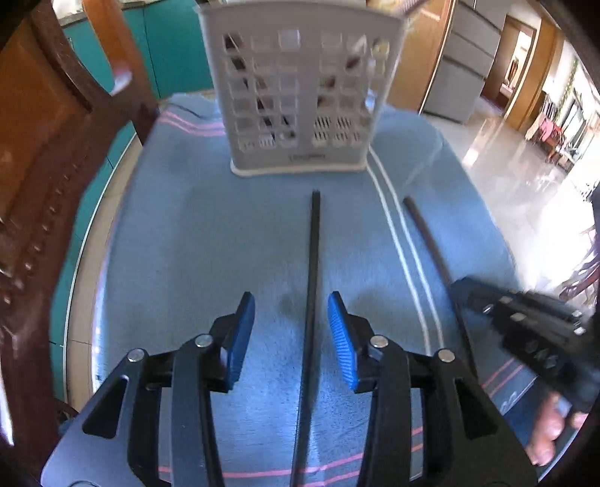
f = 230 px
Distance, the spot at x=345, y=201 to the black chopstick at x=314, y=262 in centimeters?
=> 7.1 cm.
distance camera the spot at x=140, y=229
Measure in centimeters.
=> 16.8 cm.
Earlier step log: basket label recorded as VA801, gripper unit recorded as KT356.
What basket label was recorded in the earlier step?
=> VA801
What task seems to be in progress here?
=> Probably picking up the thin dark sticks
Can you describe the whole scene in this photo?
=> A blue cloth-like covering lies over a surface with a grey plastic basket at the far end and two thin dark sticks lying on it. The black jaws of a gripper are open in the foreground, and another black gripper or arm reaches in from the right near a person's hand. A carved wooden chair back is on the left, and a shiny-floored room is visible behind.
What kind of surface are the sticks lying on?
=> A blue covering with pink and white stripes
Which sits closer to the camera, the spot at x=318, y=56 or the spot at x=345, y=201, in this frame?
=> The spot at x=318, y=56.
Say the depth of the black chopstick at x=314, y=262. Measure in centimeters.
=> 16.7 cm.
